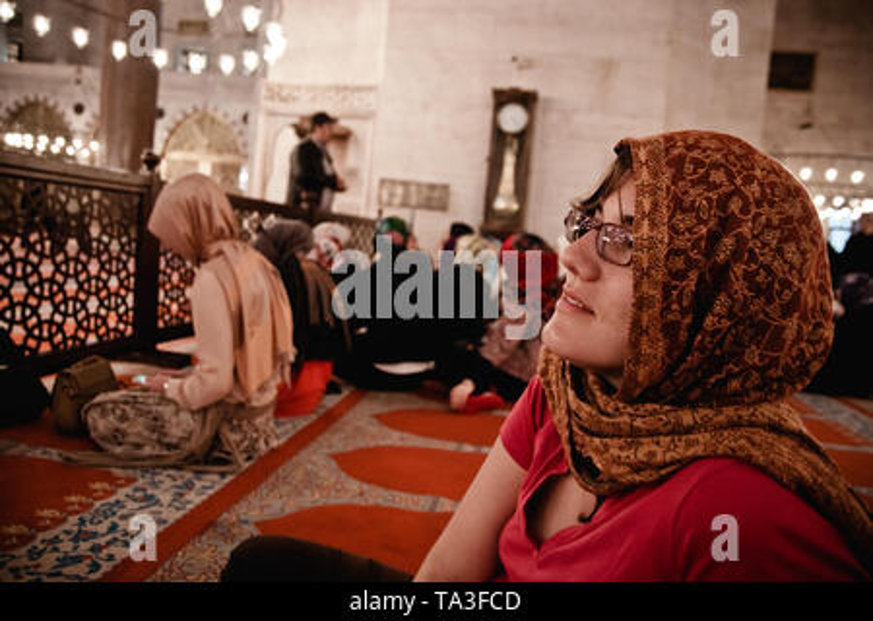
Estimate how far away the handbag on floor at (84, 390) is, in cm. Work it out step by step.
Edge pixels: (108, 360), (54, 427)
Real span: about 35.8 cm
Apparent span = sqrt((108 - 54)^2 + (427 - 360)^2) = 86 px
Focal length: about 590 px
Distance = focal length * real span / apparent span = 590 * 35.8 / 86 = 245.6 cm
